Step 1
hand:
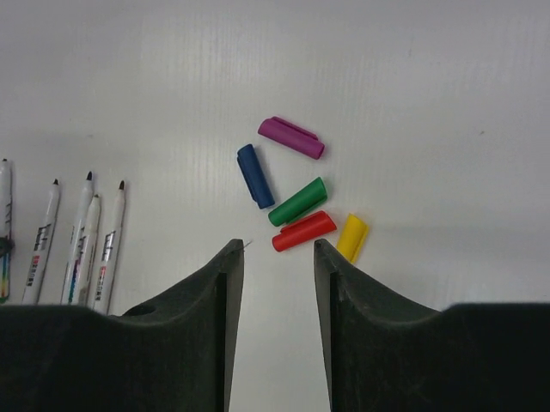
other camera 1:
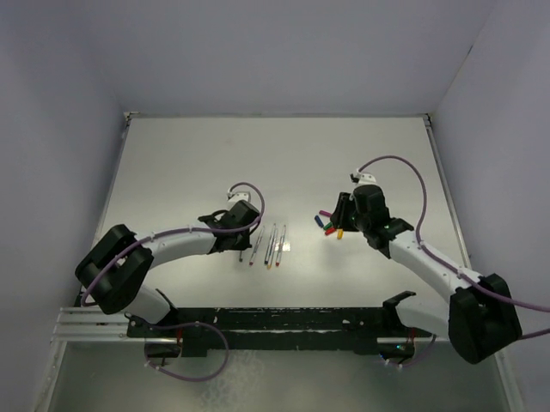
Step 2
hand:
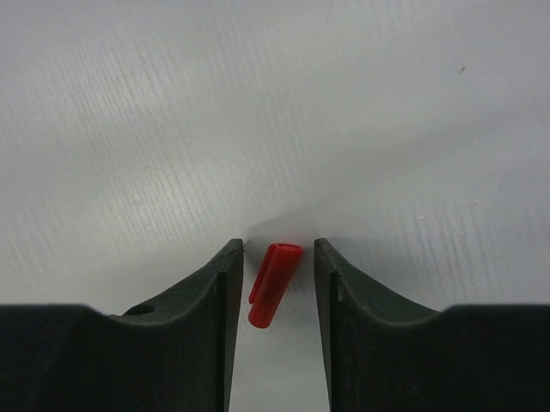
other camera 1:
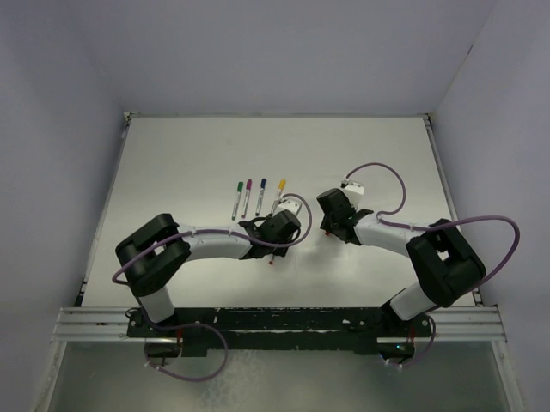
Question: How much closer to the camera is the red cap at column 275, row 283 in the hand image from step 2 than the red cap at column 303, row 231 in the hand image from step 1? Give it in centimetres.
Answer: 6.3 centimeters.

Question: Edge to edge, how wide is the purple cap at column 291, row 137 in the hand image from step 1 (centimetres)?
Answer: 1.5 centimeters.

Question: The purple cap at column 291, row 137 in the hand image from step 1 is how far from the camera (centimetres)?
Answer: 20.7 centimeters.

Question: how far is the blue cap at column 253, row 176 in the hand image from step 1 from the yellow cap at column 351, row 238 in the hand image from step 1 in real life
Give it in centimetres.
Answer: 7.3 centimeters.

